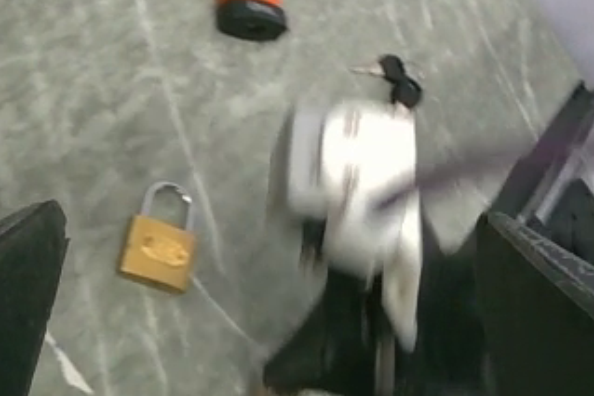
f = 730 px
If a robot used the orange padlock near [250, 13]'s position as its estimate of where the brass padlock near [159, 250] is, which way would that estimate be off in the image, left or right?
[A] left
[B] right
B
Which is horizontally closer to the left edge of the image, the brass padlock near [159, 250] or the orange padlock near [250, 13]?
[A] the brass padlock
[B] the orange padlock
A
